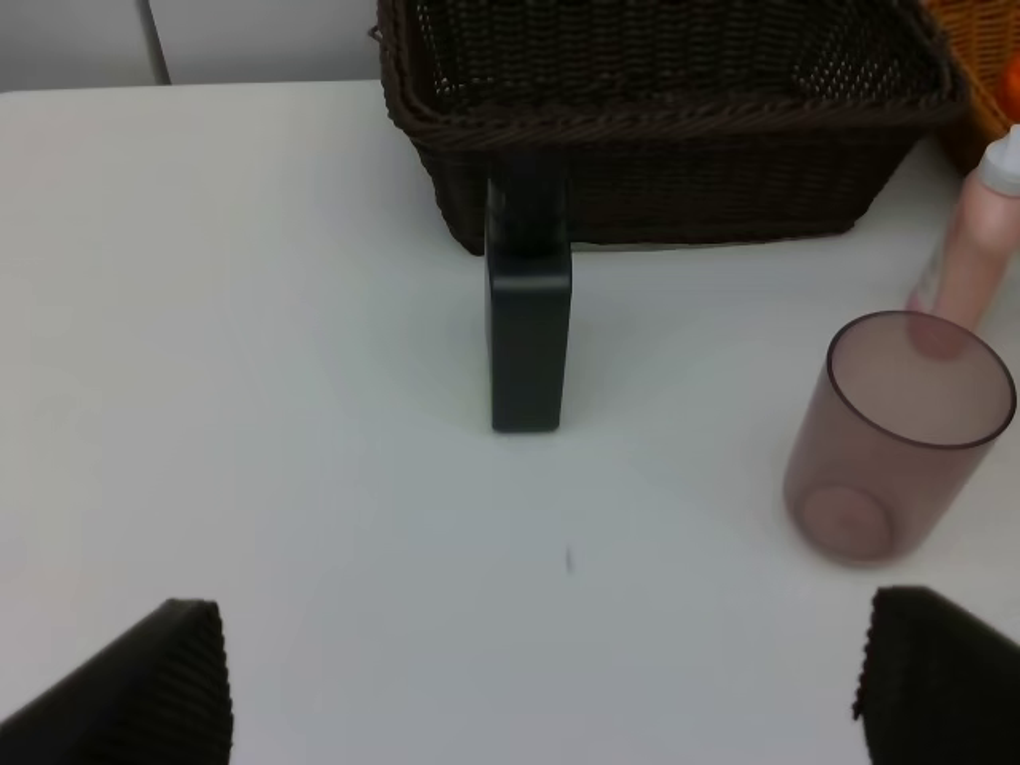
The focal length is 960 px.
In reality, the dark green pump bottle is 0.034 metres wide.
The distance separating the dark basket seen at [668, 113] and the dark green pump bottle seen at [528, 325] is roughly 0.144 metres.
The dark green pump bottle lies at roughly 0.401 metres from the camera.
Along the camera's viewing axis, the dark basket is 0.469 metres out.
